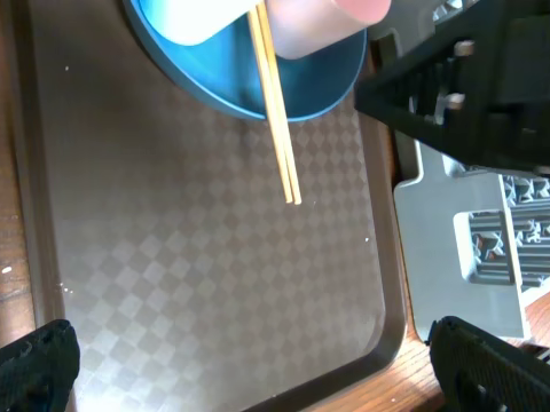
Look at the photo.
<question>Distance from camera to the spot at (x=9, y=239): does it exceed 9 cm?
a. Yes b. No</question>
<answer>a</answer>
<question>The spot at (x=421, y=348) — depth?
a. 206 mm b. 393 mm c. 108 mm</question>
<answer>b</answer>
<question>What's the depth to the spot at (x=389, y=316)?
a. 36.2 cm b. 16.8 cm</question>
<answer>a</answer>
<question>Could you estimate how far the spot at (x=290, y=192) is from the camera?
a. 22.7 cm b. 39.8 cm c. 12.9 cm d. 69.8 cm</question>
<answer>a</answer>
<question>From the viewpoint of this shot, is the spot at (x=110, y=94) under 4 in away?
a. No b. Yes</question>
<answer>a</answer>
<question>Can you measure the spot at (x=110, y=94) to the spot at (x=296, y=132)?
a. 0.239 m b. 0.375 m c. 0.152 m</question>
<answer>c</answer>
